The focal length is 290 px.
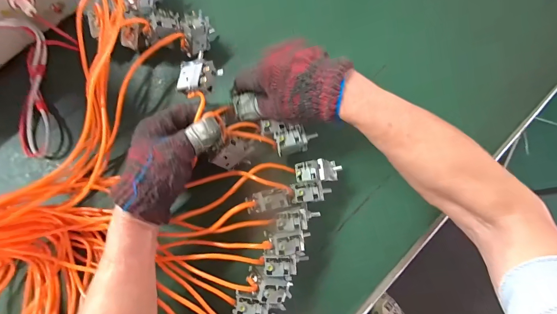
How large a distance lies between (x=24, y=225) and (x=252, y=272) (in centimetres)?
26.3

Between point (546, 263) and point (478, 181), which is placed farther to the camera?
point (478, 181)

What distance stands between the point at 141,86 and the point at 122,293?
288 mm

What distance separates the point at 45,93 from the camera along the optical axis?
0.426 m

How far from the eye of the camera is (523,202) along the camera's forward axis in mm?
267

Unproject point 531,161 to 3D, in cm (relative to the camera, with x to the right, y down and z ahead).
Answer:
(126.6, 2.1, 144.9)

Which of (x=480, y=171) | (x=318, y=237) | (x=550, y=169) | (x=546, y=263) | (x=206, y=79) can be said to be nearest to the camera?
(x=546, y=263)

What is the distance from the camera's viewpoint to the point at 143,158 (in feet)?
0.965

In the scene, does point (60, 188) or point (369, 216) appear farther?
point (369, 216)

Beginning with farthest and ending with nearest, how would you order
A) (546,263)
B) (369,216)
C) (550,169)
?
(550,169) → (369,216) → (546,263)

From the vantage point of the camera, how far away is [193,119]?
1.099 ft

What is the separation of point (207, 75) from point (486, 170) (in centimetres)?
30.9

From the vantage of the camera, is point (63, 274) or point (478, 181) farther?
point (63, 274)

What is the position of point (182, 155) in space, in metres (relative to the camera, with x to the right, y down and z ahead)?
(-0.099, -0.001, 0.300)

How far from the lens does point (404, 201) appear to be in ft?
1.423

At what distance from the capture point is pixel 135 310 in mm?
270

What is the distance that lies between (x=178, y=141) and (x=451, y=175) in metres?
0.275

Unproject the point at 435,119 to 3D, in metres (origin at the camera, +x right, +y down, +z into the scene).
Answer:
(0.160, -0.038, 0.295)

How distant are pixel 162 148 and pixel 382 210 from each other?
33.4 cm

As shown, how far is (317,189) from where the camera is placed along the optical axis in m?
0.359

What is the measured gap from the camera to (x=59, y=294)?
0.362m

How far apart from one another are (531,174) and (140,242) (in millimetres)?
1841

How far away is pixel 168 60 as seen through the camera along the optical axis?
1.439ft
